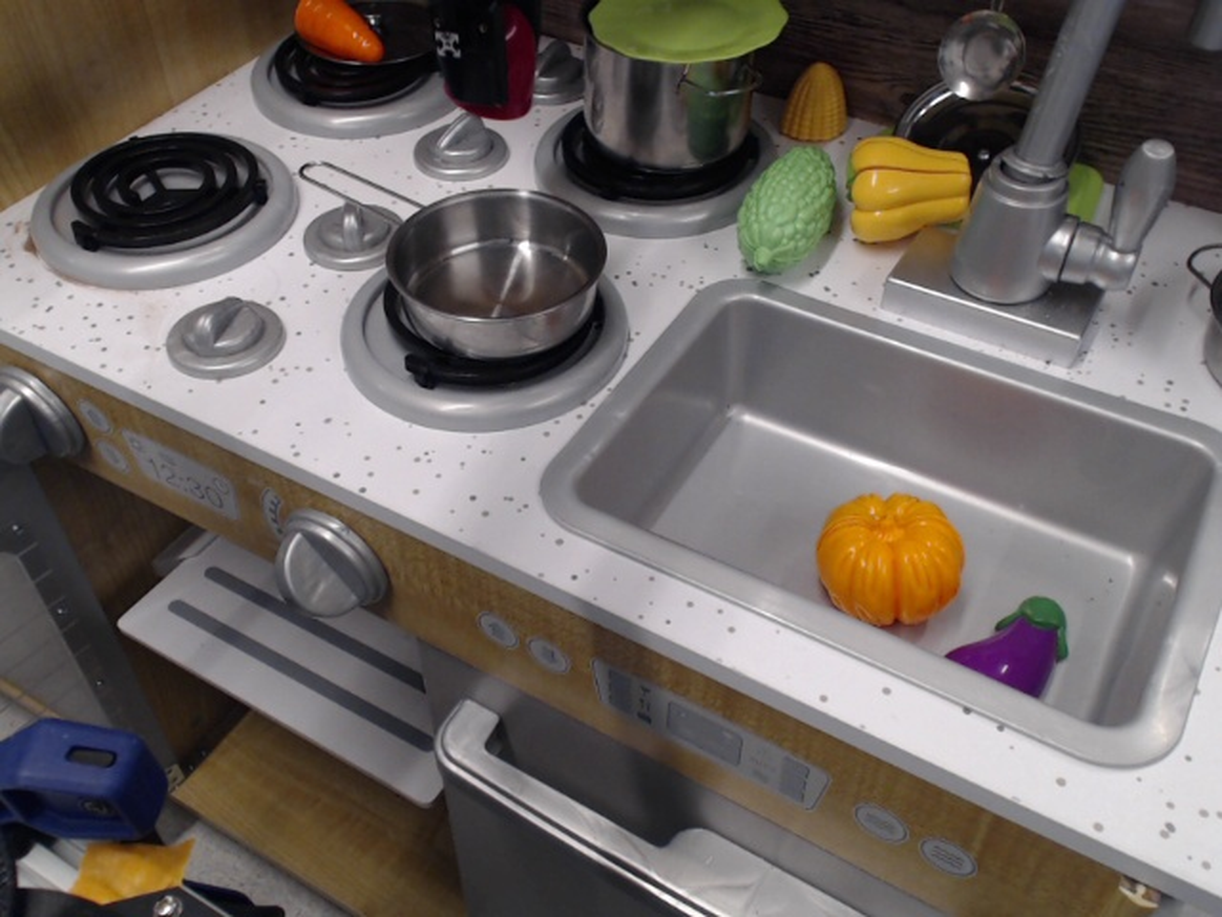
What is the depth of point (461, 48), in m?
0.471
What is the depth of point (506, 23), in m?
0.539
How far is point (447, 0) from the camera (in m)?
0.456
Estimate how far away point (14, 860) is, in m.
0.196
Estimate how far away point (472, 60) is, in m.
0.489
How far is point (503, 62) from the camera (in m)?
0.495
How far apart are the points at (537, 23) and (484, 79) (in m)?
0.056
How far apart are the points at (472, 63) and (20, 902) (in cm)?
39.2
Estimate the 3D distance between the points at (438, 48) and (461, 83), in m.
0.023
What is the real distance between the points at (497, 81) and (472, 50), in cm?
1.7
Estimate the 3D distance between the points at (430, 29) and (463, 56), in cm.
2.2
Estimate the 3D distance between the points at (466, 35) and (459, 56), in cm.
1.0
